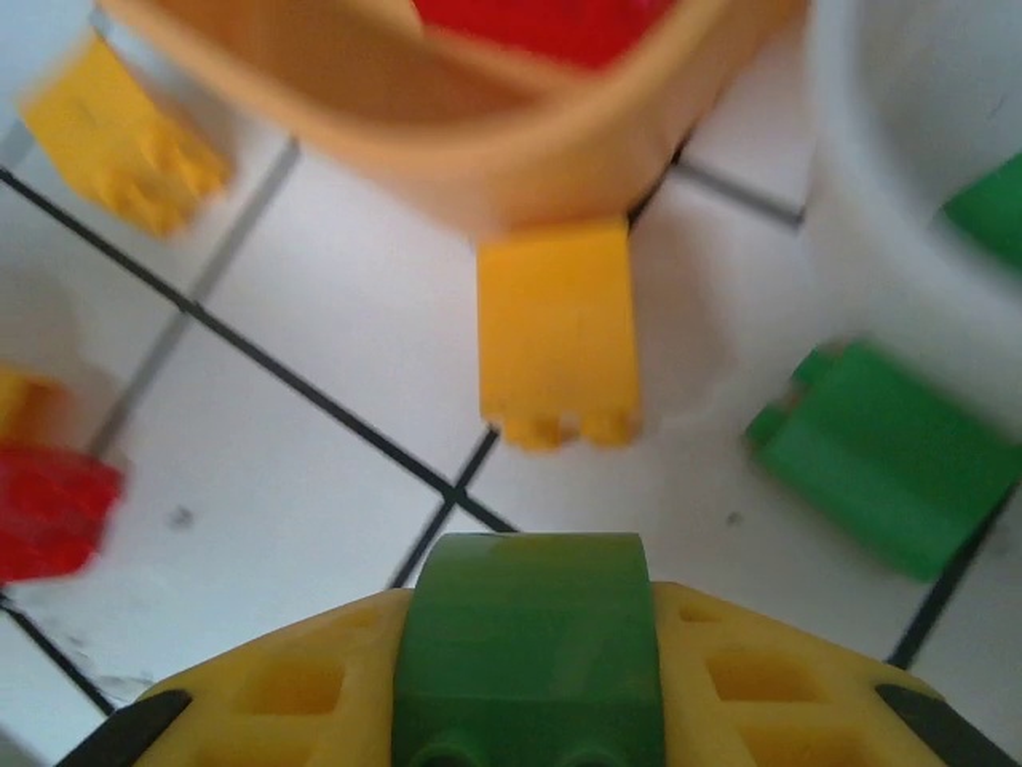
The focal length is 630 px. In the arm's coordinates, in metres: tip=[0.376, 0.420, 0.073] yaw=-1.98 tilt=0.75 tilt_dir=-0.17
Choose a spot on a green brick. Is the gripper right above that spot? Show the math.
Green brick: pixel (524, 614)
Spot straight below the gripper: (524, 623)
Gap right in the image ~ 0.004 m
Gap up in the image ~ 0.003 m
Image right, in the arm's axes = (cos(yaw), sin(yaw)) = (cos(-1.98), sin(-1.98)) = (-0.398, -0.917)
Image up, in the arm's axes = (-sin(yaw), cos(yaw)) = (0.917, -0.398)
Move = gap right * image right + gap up * image up = 0.004 * (-0.398, -0.917) + 0.003 * (0.917, -0.398) = (0.001, -0.005) m
New position = tip + move = (0.376, 0.420) + (0.001, -0.005) = (0.377, 0.415) m
Distance to move = sqrt(0.001**2 + (-0.005)**2) = 0.005 m
Lined up (within 0.02 m)? 0.005 < 0.02, so yes
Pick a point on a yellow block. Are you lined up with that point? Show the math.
Yellow block: pixel (558, 329)
Spot straight below the gripper: (524, 623)
Gap right in the image ~ 0.004 m
Gap up in the image ~ 0.053 m
Image right, in the arm's axes = (cos(yaw), sin(yaw)) = (cos(-1.98), sin(-1.98)) = (-0.398, -0.917)
Image up, in the arm's axes = (-sin(yaw), cos(yaw)) = (0.917, -0.398)
Move = gap right * image right + gap up * image up = 0.004 * (-0.398, -0.917) + 0.053 * (0.917, -0.398) = (0.047, -0.025) m
New position = tip + move = (0.376, 0.420) + (0.047, -0.025) = (0.423, 0.395) m
Distance to move = sqrt(0.047**2 + (-0.025)**2) = 0.053 m
Lined up (within 0.02 m)? 0.053 >= 0.02, so no
